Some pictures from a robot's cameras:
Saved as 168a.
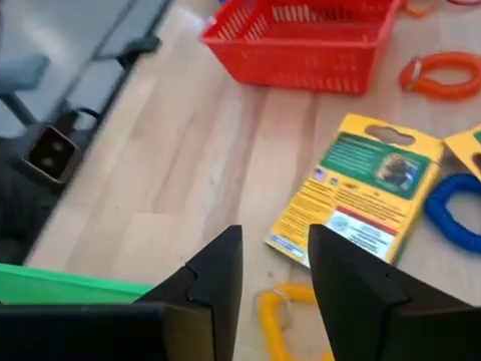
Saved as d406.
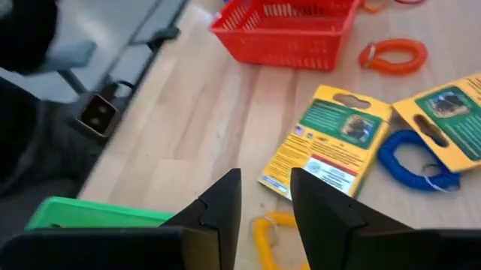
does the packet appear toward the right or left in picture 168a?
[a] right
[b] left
a

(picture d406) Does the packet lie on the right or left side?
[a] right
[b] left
a

